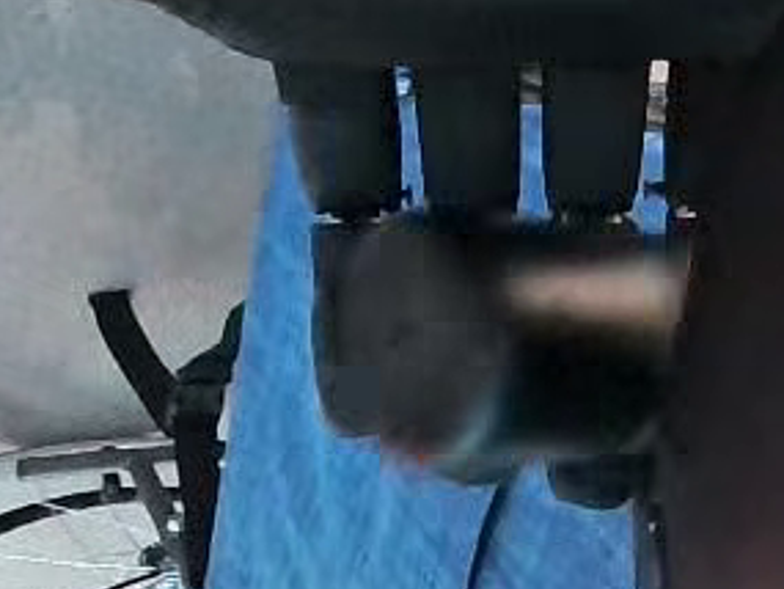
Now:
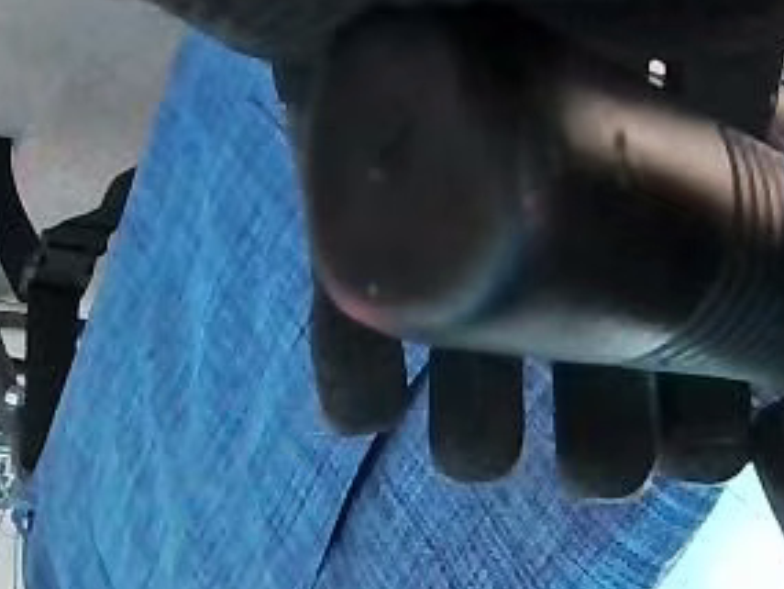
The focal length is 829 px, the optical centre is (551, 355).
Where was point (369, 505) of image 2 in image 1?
[492, 578]
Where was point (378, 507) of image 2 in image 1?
[500, 580]
